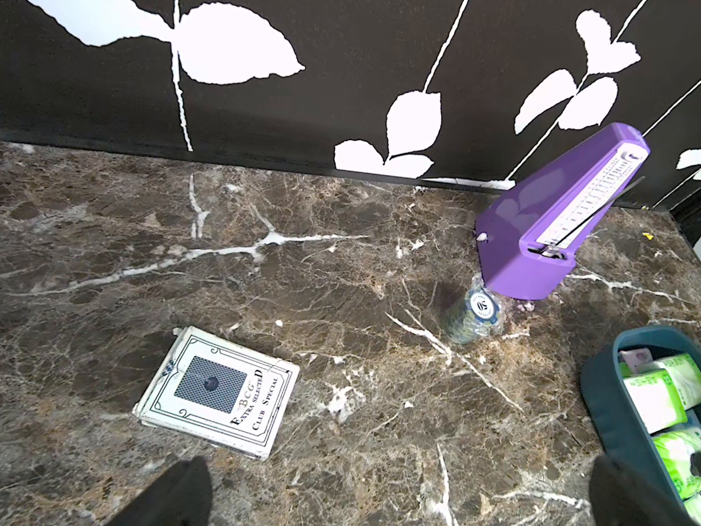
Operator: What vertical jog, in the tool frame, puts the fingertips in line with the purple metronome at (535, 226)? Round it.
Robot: It's 0.06 metres down.
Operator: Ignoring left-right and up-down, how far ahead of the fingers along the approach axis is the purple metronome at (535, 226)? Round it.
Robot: Estimated 0.32 metres.
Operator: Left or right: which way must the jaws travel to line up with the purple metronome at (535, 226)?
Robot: right
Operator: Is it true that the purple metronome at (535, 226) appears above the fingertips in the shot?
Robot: Yes.
